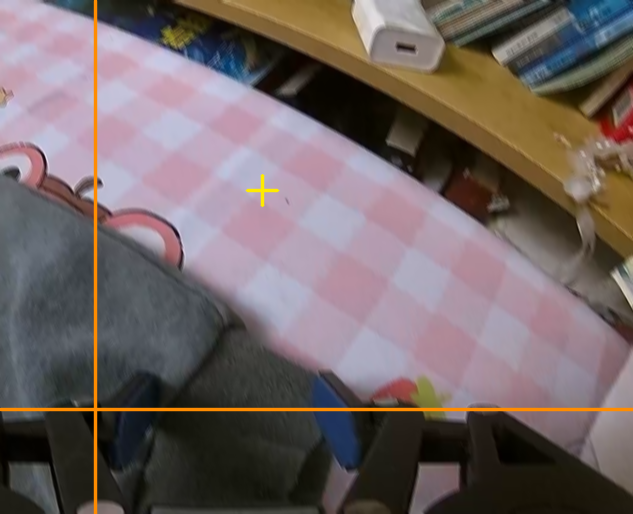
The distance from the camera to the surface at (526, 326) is 20 cm.
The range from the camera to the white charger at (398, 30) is 22 cm.
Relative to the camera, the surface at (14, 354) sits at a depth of 14 cm.
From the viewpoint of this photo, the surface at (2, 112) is 22 cm away.
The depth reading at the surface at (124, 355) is 14 cm.
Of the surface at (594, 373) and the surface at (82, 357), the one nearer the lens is the surface at (82, 357).
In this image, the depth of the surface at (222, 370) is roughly 14 cm.
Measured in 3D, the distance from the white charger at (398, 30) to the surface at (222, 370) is 19 cm.
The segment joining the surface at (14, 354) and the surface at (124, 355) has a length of 5 cm.
